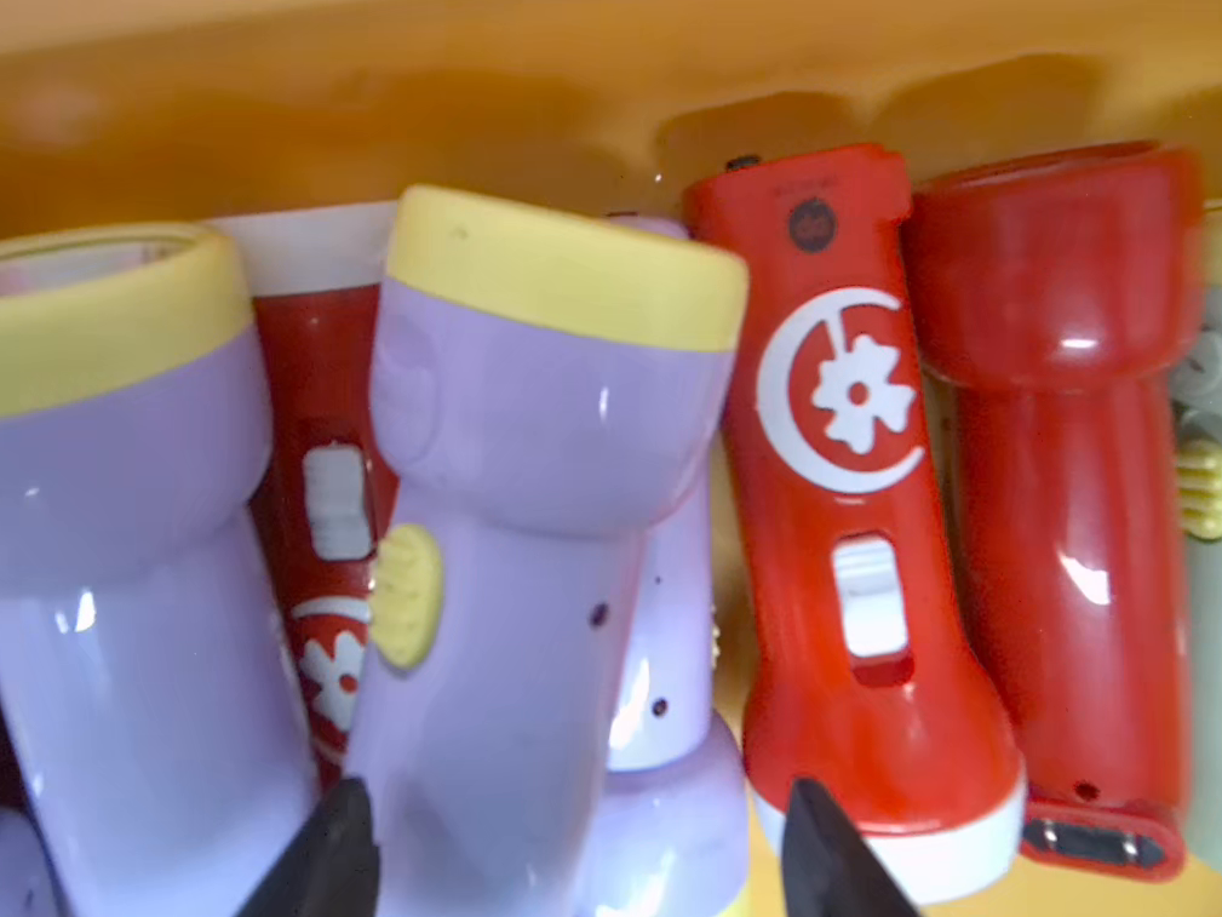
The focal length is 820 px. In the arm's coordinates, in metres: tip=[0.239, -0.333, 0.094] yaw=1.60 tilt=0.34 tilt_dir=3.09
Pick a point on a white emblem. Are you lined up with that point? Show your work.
White emblem: at (855, 389)
Spot straight below the gripper: (577, 770)
Offset right in the picture ≈ 0.046 m
Offset up in the picture ≈ 0.040 m
Picture right, in the arm's axes = (cos(yaw), sin(yaw)) = (cos(1.60), sin(1.60)) = (-0.029, 1.000)
Picture up, in the arm's axes = (-sin(yaw), cos(yaw)) = (-1.000, -0.029)
Move = offset right · picture right + offset up · picture up = 0.046 · (-0.029, 1.000) + 0.040 · (-1.000, -0.029) = (-0.041, 0.045) m
New position = tip + move = (0.239, -0.333) + (-0.041, 0.045) = (0.198, -0.288) m
Length of the move = √((-0.041)² + 0.045²) = 0.061 m
Lined up (within 0.02 m)? 0.061 ≥ 0.02, so no
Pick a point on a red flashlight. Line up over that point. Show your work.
Red flashlight: at (1056, 284)
Spot straight below the gripper: (577, 770)
Offset right in the picture ≈ 0.076 m
Offset up in the picture ≈ 0.056 m
Picture right, in the arm's axes = (cos(yaw), sin(yaw)) = (cos(1.60), sin(1.60)) = (-0.029, 1.000)
Picture up, in the arm's axes = (-sin(yaw), cos(yaw)) = (-1.000, -0.029)
Move = offset right · picture right + offset up · picture up = 0.076 · (-0.029, 1.000) + 0.056 · (-1.000, -0.029) = (-0.058, 0.074) m
New position = tip + move = (0.239, -0.333) + (-0.058, 0.074) = (0.181, -0.259) m
Length of the move = √((-0.058)² + 0.074²) = 0.094 m
Lined up to begin with (within 0.02 m)? 0.094 ≥ 0.02, so no
